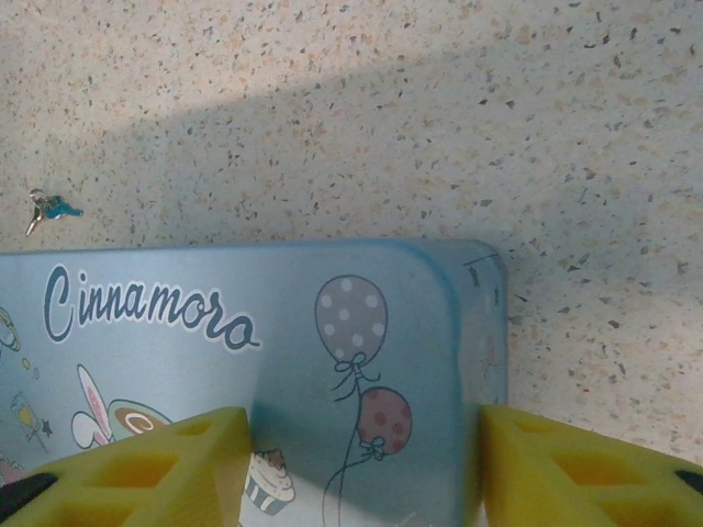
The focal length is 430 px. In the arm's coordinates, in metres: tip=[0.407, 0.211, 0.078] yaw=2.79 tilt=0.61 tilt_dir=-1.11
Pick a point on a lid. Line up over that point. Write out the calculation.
Lid: pixel (276, 351)
Spot straight below the gripper: (359, 427)
Offset right in the picture: about -0.014 m
Offset up in the picture: about 0.017 m
Picture right, in the arm's axes = (cos(yaw), sin(yaw)) = (cos(2.79), sin(2.79)) = (-0.939, 0.344)
Picture up, in the arm's axes = (-sin(yaw), cos(yaw)) = (-0.344, -0.939)
Move = offset right * picture right + offset up * picture up = -0.014 * (-0.939, 0.344) + 0.017 * (-0.344, -0.939) = (0.007, -0.021) m
Target = tip + move = (0.407, 0.211) + (0.007, -0.021) = (0.414, 0.190) m
Distance to move = sqrt(0.007^2 + (-0.021)^2) = 0.022 m
Already lined up (within 0.02 m)? 0.022 >= 0.02, so no
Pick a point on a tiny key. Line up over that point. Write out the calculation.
Tiny key: pixel (49, 208)
Spot straight below the gripper: (359, 427)
Offset right in the picture: about -0.234 m
Offset up in the picture: about 0.065 m
Picture right, in the arm's axes = (cos(yaw), sin(yaw)) = (cos(2.79), sin(2.79)) = (-0.939, 0.344)
Picture up, in the arm's axes = (-sin(yaw), cos(yaw)) = (-0.344, -0.939)
Move = offset right * picture right + offset up * picture up = -0.234 * (-0.939, 0.344) + 0.065 * (-0.344, -0.939) = (0.197, -0.142) m
Target = tip + move = (0.407, 0.211) + (0.197, -0.142) = (0.604, 0.069) m
Distance to move = sqrt(0.197^2 + (-0.142)^2) = 0.243 m
Already lined up (within 0.02 m)? 0.243 >= 0.02, so no
